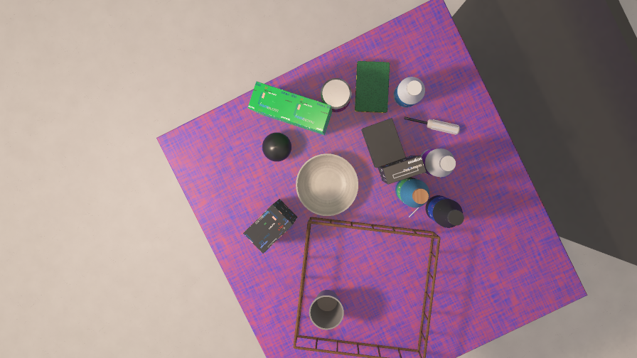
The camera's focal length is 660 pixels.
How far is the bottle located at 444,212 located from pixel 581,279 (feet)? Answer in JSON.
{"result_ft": 4.4}

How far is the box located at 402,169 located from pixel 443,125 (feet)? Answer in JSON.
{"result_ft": 0.7}

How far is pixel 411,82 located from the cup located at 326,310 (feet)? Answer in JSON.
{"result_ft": 1.9}

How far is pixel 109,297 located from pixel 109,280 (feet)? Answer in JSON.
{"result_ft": 0.2}

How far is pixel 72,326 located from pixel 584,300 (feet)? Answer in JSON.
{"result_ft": 6.3}

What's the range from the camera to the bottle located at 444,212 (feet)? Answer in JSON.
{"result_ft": 4.4}

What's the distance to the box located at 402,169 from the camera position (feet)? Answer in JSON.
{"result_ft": 4.4}

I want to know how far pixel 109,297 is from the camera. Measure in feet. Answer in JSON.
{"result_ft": 8.2}

